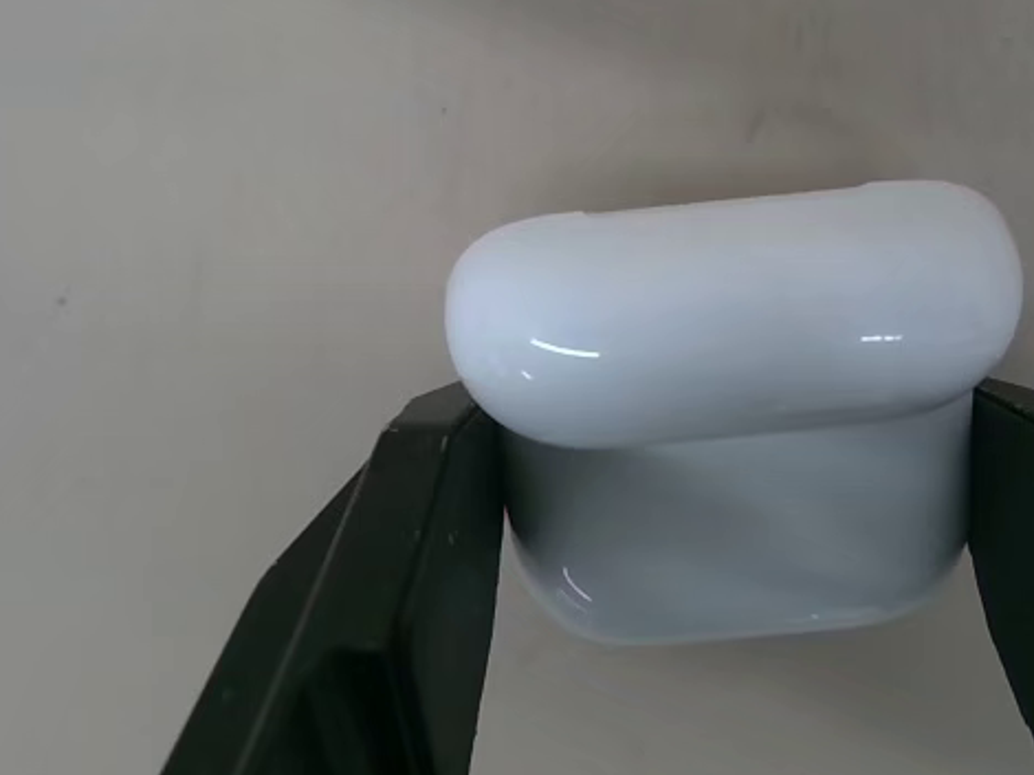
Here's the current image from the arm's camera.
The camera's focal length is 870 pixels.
Camera distance of the smooth white rounded plastic case? Roughly is fine.
8 centimetres
Does a 9 centimetres opening suffice to grasp the smooth white rounded plastic case across its width?
Yes
